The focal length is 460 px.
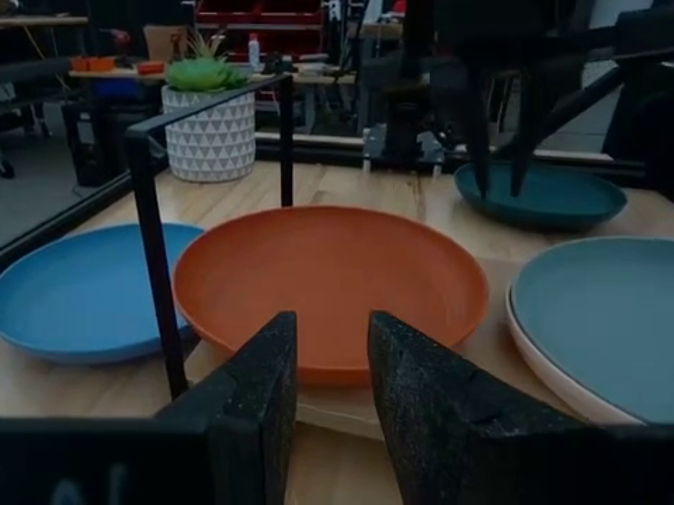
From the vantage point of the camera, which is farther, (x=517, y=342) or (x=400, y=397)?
(x=517, y=342)

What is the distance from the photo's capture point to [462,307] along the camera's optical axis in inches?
11.28

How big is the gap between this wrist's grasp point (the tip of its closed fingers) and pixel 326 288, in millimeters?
211

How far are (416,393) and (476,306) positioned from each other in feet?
0.679

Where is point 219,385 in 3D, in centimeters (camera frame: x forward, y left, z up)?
(6.7, 1.8, -2.0)

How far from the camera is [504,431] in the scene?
57mm

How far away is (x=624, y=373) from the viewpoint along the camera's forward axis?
0.896 ft

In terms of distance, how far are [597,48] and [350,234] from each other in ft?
0.636

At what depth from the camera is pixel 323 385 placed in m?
0.246

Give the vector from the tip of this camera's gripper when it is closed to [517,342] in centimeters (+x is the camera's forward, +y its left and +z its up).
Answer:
(16.3, -10.4, -3.3)

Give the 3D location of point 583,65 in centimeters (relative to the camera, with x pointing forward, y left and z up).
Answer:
(27.5, -14.2, 10.8)

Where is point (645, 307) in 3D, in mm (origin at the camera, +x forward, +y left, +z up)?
(332, -213, -39)

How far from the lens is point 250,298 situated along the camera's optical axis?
0.295m

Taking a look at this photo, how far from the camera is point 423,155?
0.710m

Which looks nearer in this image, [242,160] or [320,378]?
[320,378]

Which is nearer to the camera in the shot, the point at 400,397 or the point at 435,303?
the point at 400,397

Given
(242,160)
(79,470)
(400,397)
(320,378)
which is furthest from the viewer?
(242,160)

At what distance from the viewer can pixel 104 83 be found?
2835 mm

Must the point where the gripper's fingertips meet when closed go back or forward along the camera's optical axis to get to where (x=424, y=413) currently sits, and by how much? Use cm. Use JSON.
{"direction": "back", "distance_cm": 3.7}

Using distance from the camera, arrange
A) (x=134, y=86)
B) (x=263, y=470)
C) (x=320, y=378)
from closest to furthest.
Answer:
(x=263, y=470), (x=320, y=378), (x=134, y=86)

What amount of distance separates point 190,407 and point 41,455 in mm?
29

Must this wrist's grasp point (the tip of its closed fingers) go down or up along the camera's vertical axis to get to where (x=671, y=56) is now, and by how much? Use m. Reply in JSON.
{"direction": "up", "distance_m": 0.133}

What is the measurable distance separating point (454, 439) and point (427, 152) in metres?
0.691

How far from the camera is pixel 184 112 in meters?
0.214

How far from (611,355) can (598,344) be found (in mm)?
11

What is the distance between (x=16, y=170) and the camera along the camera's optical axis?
9.917ft

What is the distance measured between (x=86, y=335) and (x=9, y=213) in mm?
2686
